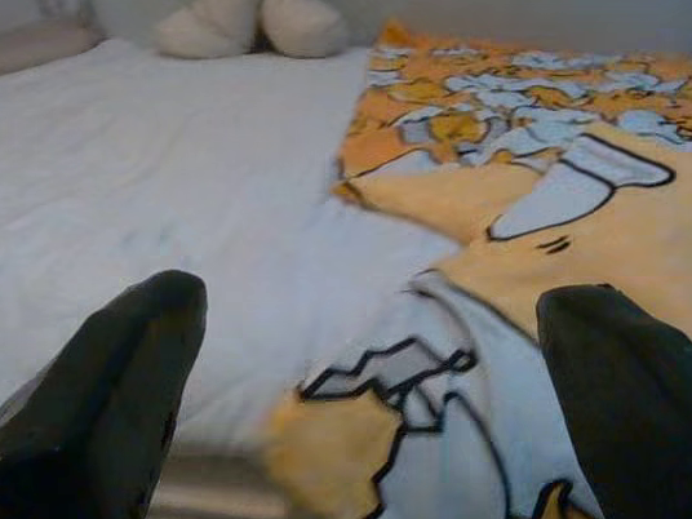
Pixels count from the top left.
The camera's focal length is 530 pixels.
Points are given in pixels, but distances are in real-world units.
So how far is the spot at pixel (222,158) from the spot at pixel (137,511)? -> 64.6cm
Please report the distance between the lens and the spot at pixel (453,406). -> 33.1cm
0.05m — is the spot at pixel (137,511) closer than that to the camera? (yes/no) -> No
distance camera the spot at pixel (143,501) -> 7.3cm
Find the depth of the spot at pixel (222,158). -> 68.1cm
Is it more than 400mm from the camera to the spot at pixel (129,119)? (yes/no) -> Yes
